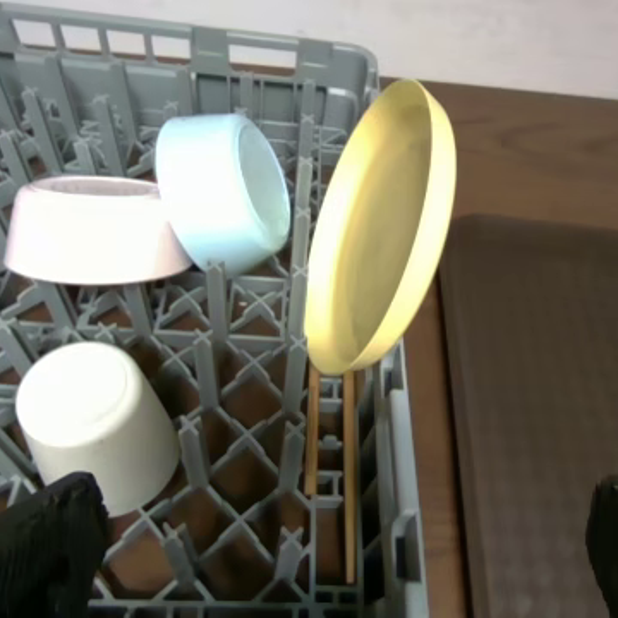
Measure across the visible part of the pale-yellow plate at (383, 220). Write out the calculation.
Actual size: about 17.0 cm
Edges: (340, 374), (422, 86)
Size in the image = sqrt((422 - 340)^2 + (374 - 86)^2) = 299 px
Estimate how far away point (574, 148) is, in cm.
62.5
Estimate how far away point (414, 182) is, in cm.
34.2
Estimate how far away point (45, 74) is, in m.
0.508
